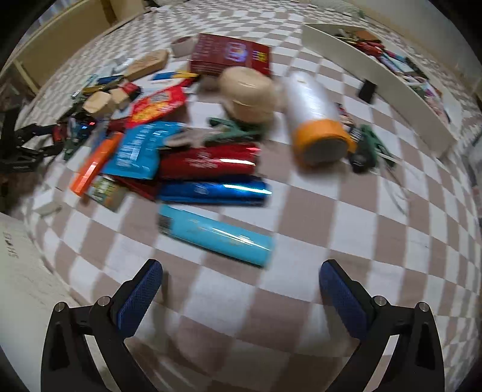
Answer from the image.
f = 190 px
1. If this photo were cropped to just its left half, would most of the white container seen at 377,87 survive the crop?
no
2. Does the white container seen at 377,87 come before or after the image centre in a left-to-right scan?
after
